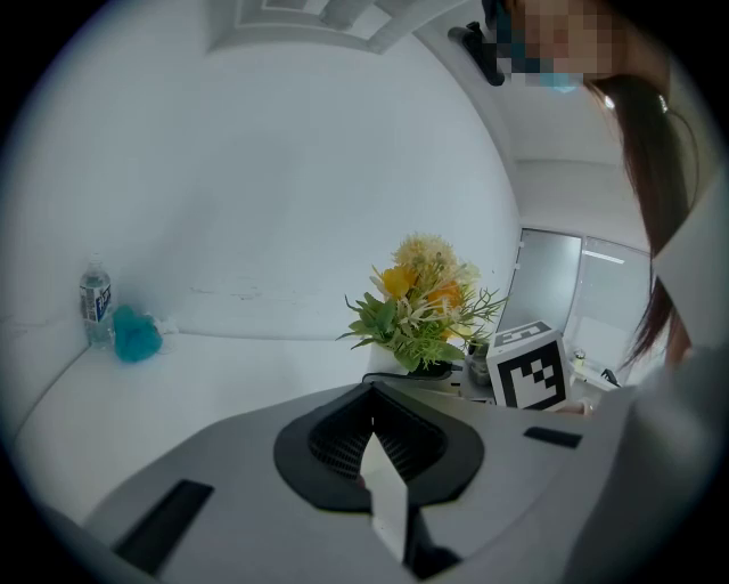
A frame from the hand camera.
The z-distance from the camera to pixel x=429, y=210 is 72.5 centimeters.
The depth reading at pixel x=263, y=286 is 43.9 centimeters.
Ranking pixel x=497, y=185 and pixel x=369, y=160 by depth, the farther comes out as pixel x=497, y=185.
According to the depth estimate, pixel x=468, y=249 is 102.9 centimeters from the camera.
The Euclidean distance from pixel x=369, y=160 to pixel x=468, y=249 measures 87.0 centimeters.
